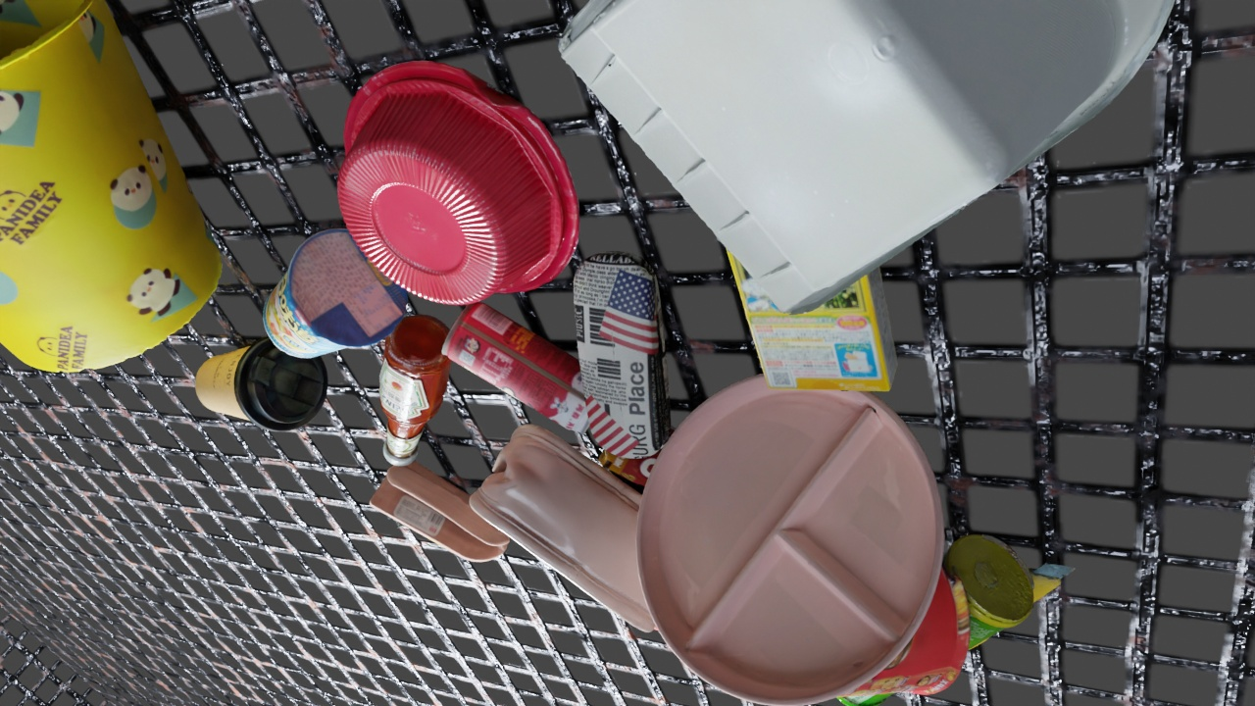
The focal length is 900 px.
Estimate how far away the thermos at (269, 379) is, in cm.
88.7
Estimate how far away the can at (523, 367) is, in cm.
72.8
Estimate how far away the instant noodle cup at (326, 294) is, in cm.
75.4
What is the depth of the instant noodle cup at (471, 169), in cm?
64.0
